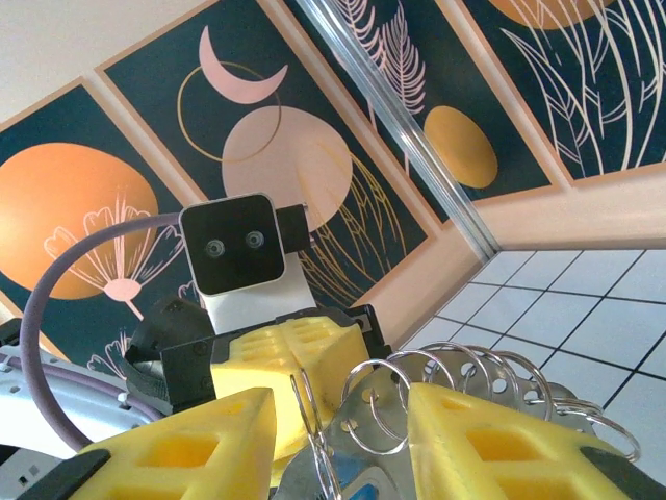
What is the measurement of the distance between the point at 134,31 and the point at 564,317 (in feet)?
2.725

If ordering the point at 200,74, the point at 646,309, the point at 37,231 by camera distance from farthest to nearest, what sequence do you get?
1. the point at 200,74
2. the point at 37,231
3. the point at 646,309

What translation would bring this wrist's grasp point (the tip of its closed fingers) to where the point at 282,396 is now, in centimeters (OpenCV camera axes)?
(-1.5, 0.3, 1.5)

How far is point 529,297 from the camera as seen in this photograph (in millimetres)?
650

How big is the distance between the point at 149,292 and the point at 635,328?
71.6 centimetres

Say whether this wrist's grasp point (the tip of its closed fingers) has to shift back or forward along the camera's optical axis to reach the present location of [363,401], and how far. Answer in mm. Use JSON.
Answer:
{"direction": "forward", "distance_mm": 18}

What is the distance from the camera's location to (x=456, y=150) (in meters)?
0.787

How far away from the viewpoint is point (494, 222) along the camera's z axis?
84.2 centimetres

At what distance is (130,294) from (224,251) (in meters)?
0.615

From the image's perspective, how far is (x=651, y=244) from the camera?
566mm

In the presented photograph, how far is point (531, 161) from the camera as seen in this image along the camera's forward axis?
65.8cm

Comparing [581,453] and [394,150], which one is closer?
[581,453]

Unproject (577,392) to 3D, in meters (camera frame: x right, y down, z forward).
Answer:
(0.267, 0.150, 0.445)

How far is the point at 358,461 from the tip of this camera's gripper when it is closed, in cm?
2.1

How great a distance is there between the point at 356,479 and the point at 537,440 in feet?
0.175

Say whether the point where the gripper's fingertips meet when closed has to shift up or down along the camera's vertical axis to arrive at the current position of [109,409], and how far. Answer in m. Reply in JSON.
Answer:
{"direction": "down", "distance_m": 0.075}

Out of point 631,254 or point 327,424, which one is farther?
point 631,254

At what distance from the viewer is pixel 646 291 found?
0.498 metres

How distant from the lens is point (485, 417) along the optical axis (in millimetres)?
72

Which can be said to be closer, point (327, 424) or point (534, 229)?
point (327, 424)

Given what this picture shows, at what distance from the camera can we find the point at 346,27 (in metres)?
0.790

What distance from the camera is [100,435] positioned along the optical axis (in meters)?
0.276

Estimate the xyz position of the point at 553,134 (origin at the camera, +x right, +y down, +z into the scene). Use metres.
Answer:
(0.320, -0.173, 0.592)

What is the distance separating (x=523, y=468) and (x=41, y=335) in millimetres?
806

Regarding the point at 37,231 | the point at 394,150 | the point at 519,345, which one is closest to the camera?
the point at 519,345

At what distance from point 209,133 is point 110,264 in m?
0.289

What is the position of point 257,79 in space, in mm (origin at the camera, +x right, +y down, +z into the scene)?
(-142, -331, 776)
